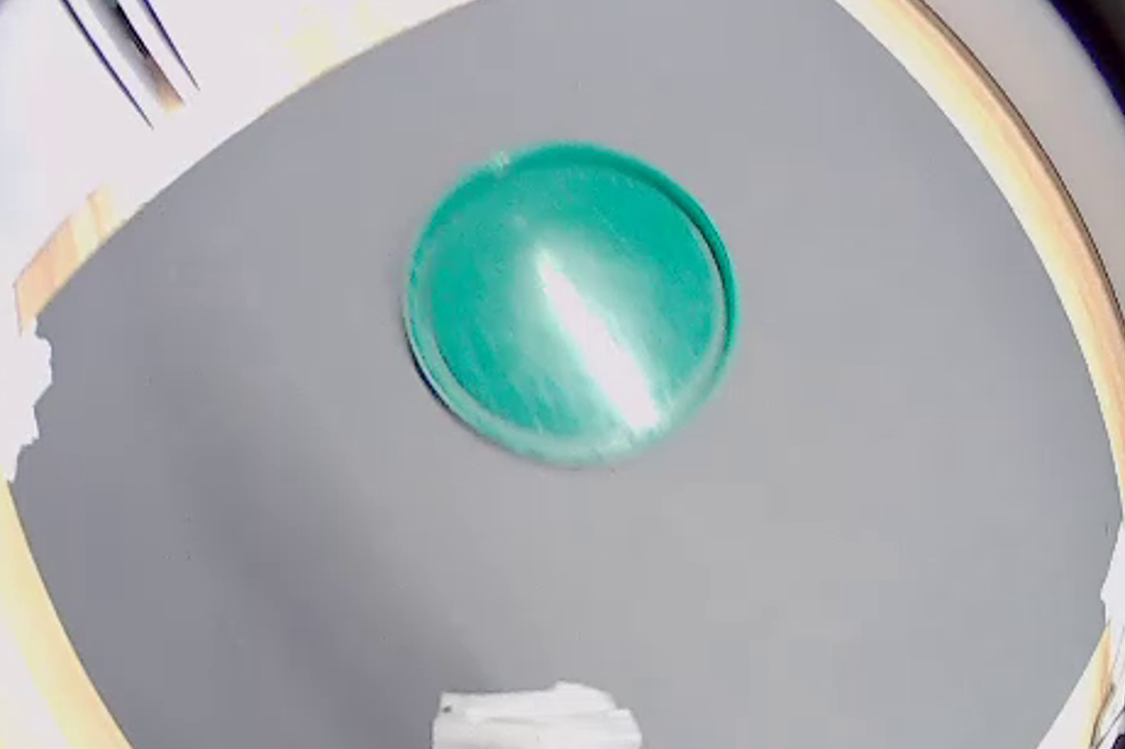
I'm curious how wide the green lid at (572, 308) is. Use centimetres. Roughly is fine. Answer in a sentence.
The width across the green lid at (572, 308) works out to 9 cm.

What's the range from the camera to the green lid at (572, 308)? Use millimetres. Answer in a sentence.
The green lid at (572, 308) sits 177 mm from the camera.

